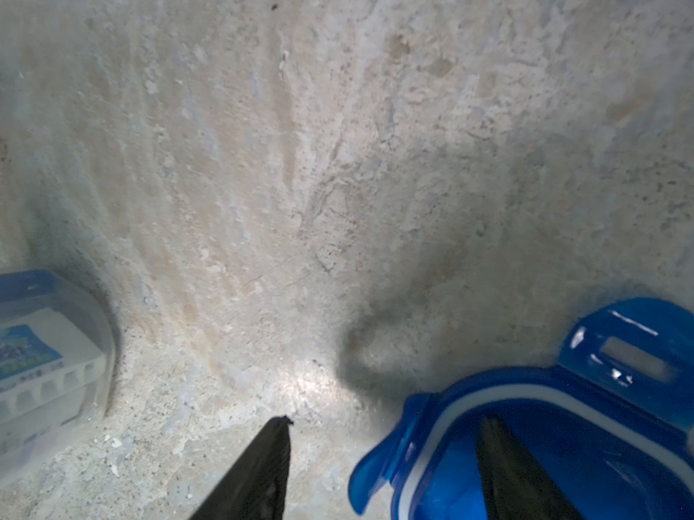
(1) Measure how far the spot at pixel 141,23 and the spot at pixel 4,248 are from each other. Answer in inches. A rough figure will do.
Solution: Around 5 inches, point to point.
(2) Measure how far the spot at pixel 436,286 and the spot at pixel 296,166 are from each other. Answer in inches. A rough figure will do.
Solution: Around 2 inches, point to point.
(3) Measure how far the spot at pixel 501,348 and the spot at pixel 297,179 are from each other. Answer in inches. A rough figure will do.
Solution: Around 3 inches, point to point.
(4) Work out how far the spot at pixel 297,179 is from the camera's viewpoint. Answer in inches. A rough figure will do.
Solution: Its depth is about 4 inches.
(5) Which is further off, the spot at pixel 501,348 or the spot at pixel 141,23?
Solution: The spot at pixel 141,23 is further away.
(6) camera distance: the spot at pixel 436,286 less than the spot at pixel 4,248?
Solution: yes
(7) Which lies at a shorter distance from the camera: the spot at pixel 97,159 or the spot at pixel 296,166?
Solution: The nearer one is the spot at pixel 296,166.
